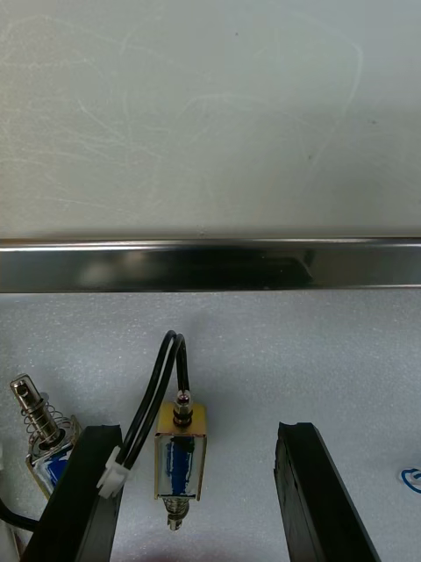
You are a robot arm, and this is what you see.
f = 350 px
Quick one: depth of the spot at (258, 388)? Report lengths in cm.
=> About 11.8 cm.
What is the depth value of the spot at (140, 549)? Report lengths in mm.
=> About 141 mm.
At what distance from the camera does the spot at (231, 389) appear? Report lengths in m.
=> About 0.118 m.
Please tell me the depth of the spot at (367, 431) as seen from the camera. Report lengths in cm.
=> About 12.6 cm.
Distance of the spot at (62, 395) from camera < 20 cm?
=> Yes.
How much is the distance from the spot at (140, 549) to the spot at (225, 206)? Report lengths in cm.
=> About 14.3 cm.
